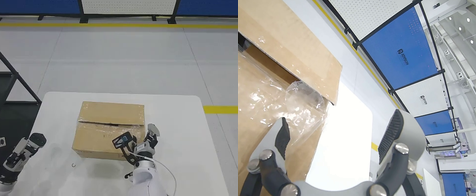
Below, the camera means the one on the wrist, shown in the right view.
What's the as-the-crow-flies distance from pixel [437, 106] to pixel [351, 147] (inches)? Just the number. 150.9
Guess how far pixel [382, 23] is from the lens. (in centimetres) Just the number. 204.3
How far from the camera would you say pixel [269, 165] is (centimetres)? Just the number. 6.1
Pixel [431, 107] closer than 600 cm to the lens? Yes.
